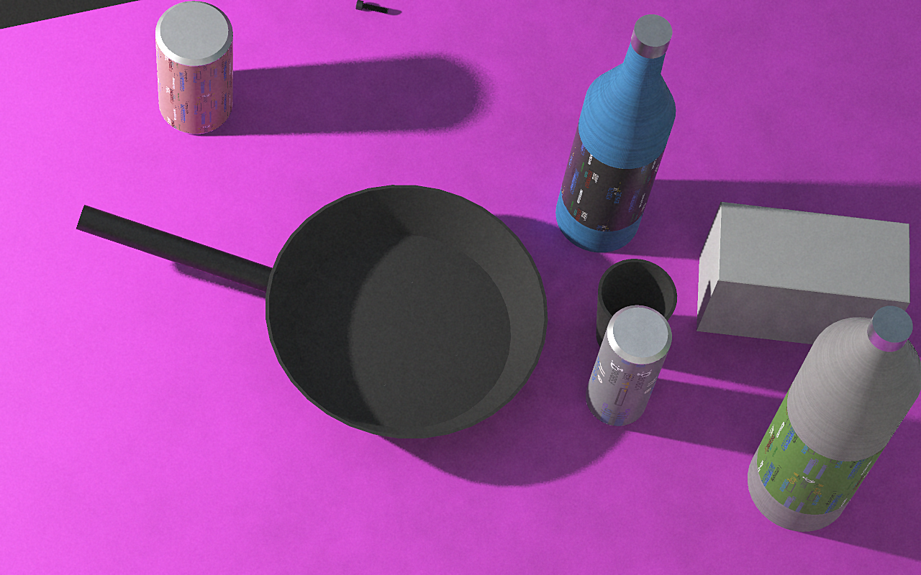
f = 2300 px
what depth is the can at column 628, row 365 at ~185 centimeters
Q: distance between the box at column 797, row 272 and the can at column 628, row 365? ~18 centimeters
Find which of pixel column 663, row 262 and the bottle at column 835, row 420 lies farther from the camera. pixel column 663, row 262
Would the box at column 797, row 272 be more than 300 centimeters from the camera in this shot? no
What's the z-distance of pixel column 804, row 514 from the camera? ~190 centimeters
Can you tell how far pixel column 559, row 542 is from the camera? ~191 centimeters
Roughly how far is pixel column 802, row 337 from the bottle at column 835, row 420 in the actual scene? ~27 centimeters
Can you tell how far pixel column 19, row 285 is from the camera? ~197 centimeters
